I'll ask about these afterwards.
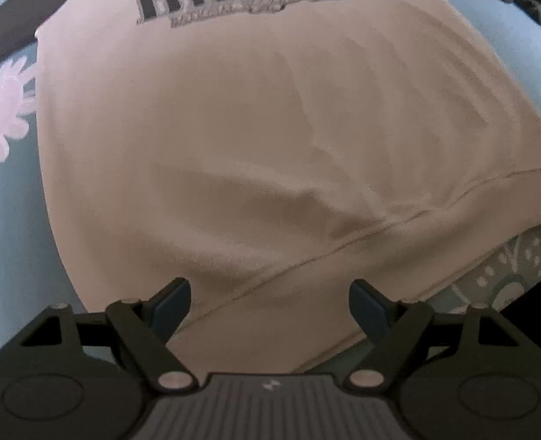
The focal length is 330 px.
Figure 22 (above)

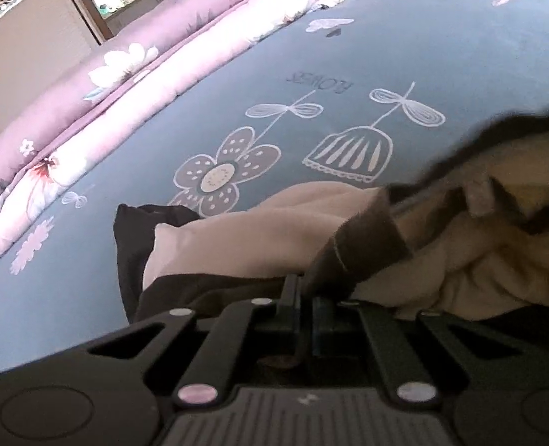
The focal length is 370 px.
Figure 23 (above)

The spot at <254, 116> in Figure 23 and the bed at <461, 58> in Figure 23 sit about 32.0 centimeters from each other.
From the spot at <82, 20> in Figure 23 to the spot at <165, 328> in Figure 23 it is 237.2 centimeters.
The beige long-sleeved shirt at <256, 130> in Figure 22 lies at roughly 20.3 centimeters from the camera.
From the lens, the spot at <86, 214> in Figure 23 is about 61.1 centimeters away.
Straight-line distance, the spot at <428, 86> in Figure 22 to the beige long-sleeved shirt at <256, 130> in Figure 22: 15.0 centimeters.
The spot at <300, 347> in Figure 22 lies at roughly 16.3 centimeters from the camera.
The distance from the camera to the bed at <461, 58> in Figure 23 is 43.4 centimeters.
